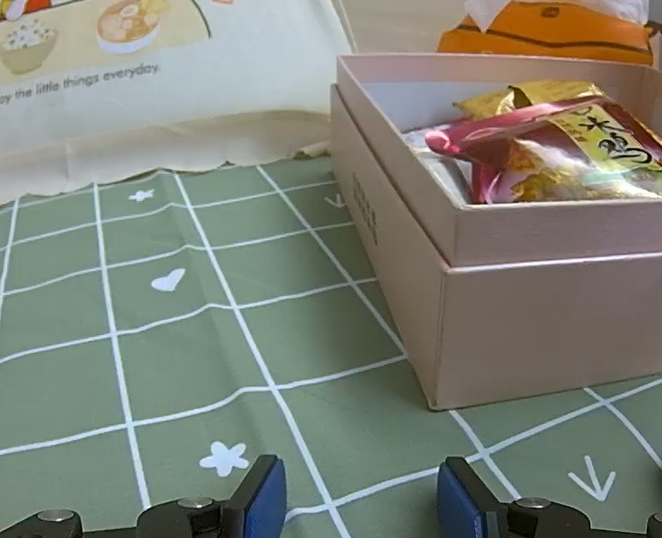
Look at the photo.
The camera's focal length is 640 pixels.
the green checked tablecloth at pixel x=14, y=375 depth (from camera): 20.7 centimetres.
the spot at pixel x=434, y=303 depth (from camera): 17.8 centimetres.
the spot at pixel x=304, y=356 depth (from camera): 21.4 centimetres.
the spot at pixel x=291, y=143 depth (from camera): 37.6 centimetres.
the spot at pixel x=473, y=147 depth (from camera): 25.9 centimetres.
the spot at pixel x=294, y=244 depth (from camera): 28.2 centimetres.
